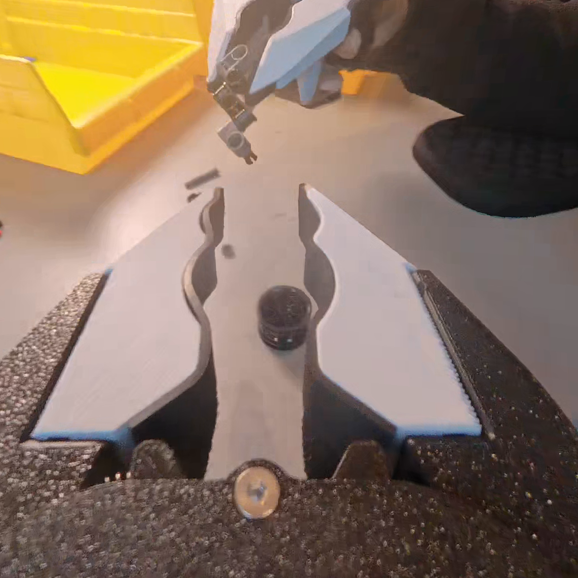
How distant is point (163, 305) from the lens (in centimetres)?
8.6

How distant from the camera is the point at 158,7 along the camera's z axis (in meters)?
0.39

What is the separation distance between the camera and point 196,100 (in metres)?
0.42

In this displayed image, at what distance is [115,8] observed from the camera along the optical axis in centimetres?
39.7

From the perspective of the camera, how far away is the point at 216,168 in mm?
337

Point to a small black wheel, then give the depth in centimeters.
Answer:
[283,324], 22.2 centimeters

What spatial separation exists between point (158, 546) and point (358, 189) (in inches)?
12.02

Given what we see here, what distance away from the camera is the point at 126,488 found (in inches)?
2.18

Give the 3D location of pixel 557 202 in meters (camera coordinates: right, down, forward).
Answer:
(0.196, -0.067, 0.305)

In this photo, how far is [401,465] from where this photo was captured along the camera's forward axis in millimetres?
70

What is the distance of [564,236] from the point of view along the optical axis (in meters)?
0.29

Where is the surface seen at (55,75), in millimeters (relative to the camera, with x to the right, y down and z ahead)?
(-290, -267, 457)

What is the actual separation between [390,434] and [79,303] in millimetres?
65

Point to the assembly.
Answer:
(235, 124)
